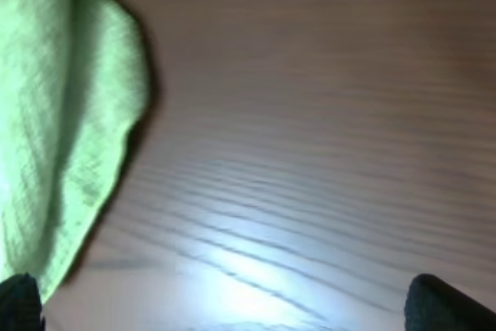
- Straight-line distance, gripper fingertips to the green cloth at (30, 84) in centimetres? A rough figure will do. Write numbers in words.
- nineteen centimetres
